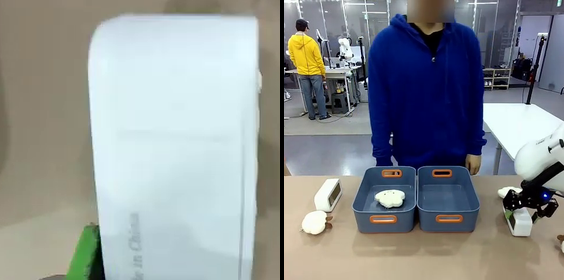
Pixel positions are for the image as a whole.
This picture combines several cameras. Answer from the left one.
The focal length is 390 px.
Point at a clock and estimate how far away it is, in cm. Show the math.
Location: (175, 181)
Edge pixels: (96, 196), (255, 196)
Apparent size = 255 - 96 = 159 px
Physical size ≈ 4.5 cm
Depth = focal length * physical size / apparent size = 390 * 4.5 / 159 = 11.0 cm
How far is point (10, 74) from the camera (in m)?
0.184
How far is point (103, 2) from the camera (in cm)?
16.7
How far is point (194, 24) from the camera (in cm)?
9.9
